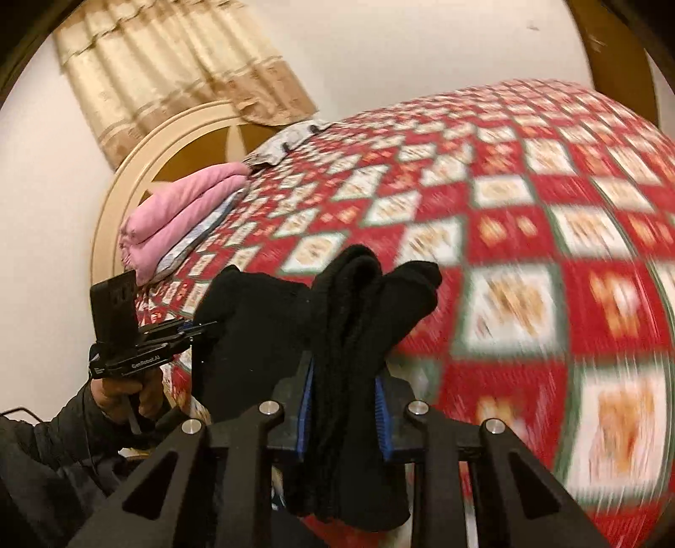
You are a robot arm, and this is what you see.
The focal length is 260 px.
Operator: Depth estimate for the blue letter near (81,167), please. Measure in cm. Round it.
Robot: I don't see any blue letter in this image.
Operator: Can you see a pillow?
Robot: yes
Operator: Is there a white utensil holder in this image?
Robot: no
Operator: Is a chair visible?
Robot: no
